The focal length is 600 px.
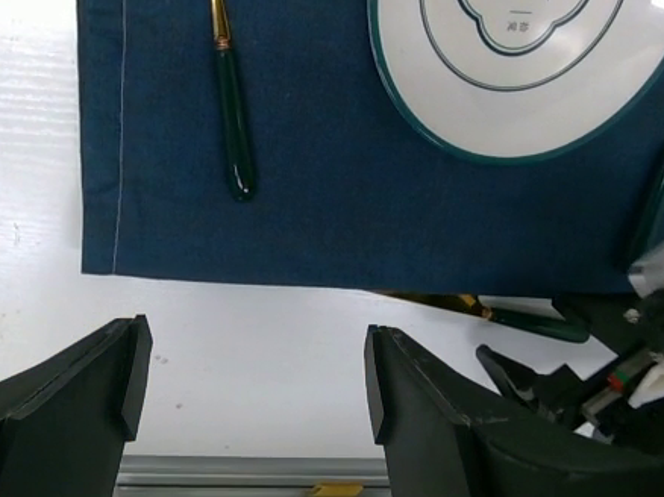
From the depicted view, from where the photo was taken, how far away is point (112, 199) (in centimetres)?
32.2

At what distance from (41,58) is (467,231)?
0.26 m

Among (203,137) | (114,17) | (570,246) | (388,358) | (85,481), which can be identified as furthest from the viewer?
(570,246)

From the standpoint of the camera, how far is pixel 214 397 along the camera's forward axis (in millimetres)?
399

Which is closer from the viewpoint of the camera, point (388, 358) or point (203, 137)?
point (388, 358)

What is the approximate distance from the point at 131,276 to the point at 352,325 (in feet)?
0.48

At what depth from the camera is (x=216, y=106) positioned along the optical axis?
0.32m

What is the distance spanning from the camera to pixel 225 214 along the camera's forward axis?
0.34 meters

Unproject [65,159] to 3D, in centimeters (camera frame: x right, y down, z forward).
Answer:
(-14.3, -4.8, 31.0)

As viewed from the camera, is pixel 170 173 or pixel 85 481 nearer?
pixel 85 481

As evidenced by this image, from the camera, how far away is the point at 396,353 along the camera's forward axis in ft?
0.42

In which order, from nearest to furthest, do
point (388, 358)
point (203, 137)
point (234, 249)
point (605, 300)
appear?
1. point (388, 358)
2. point (203, 137)
3. point (234, 249)
4. point (605, 300)

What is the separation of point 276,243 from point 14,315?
0.16m

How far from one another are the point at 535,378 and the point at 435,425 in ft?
0.86

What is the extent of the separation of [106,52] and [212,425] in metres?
0.25

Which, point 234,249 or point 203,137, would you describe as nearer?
point 203,137

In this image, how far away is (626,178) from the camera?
394mm

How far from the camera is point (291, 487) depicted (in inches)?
17.76

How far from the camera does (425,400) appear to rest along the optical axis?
0.10m

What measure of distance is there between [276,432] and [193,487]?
78mm

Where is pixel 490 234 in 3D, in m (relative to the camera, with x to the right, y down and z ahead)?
(0.099, -0.009, 0.386)

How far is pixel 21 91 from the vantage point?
0.956ft

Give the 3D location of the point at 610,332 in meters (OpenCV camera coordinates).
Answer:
(0.169, 0.052, 0.376)
